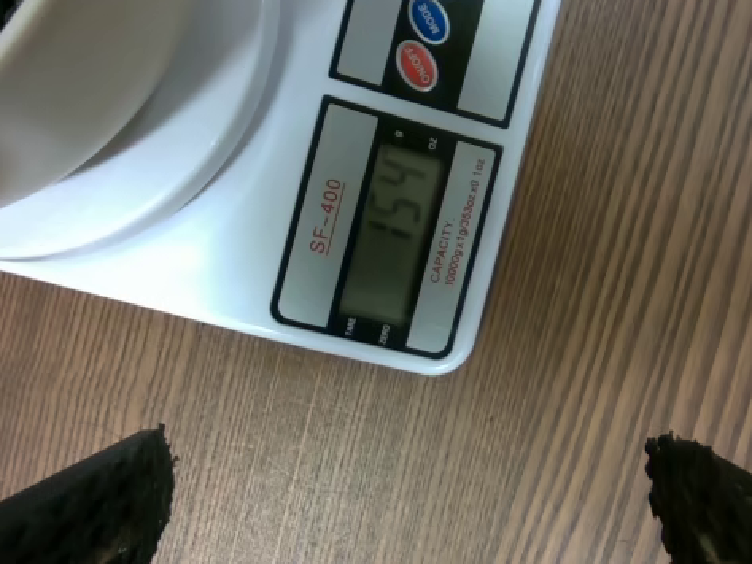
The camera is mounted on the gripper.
1. In image coordinates where y increases downward, which object has the smaller y value: the display or the red button near column 417, row 64?
the red button
2. Would placing the display require less free space than placing the red button near column 417, row 64?
no
3. Suppose the display and the red button near column 417, row 64 traded containers that were each made to measure. Which would end up with spare room, the red button near column 417, row 64 or the display?
the red button
